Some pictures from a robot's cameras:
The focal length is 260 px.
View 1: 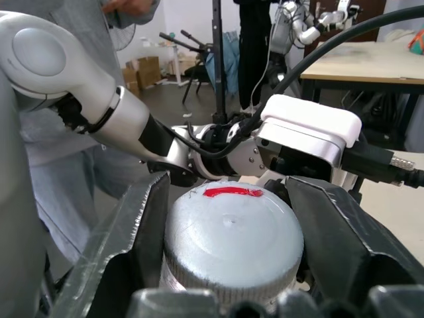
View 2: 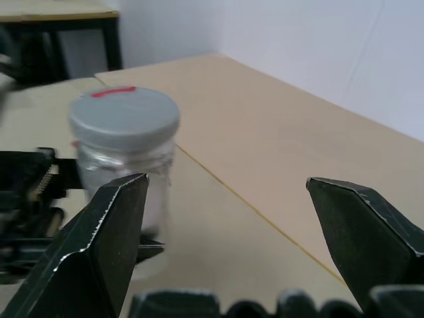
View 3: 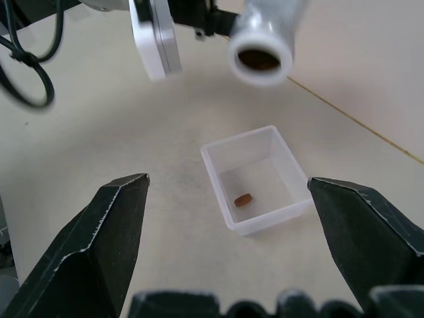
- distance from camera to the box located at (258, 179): 26.1cm
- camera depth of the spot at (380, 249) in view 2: 6.4cm
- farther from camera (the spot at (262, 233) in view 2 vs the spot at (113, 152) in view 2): the spot at (262, 233) in view 2
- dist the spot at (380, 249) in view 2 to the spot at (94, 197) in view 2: 7.6cm
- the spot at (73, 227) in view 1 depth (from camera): 75.7cm
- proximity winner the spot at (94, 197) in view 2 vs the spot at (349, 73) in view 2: the spot at (94, 197) in view 2
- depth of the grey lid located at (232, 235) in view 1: 8.0cm
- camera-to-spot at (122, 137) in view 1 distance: 29.1cm
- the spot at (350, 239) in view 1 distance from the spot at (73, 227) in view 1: 83.8cm
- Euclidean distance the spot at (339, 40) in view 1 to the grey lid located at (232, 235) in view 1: 11.7cm
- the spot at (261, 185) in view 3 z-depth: 25.7cm
